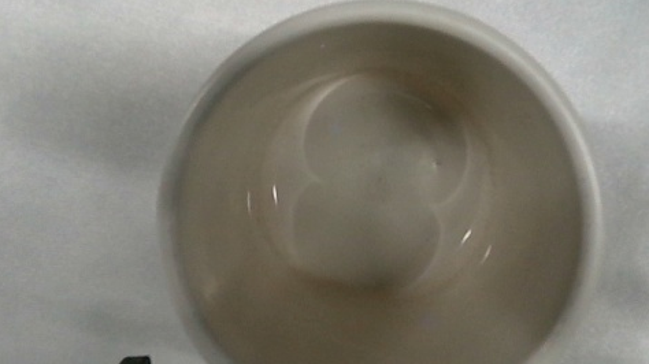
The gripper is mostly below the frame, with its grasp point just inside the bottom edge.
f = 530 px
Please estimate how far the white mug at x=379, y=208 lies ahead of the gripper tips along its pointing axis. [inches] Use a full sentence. The forward distance from the fingertips along the gripper's pointing direction to the white mug at x=379, y=208 is 1.3 inches.
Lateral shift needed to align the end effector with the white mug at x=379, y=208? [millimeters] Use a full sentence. The lateral offset of the white mug at x=379, y=208 from the gripper fingertips is 23 millimeters right.
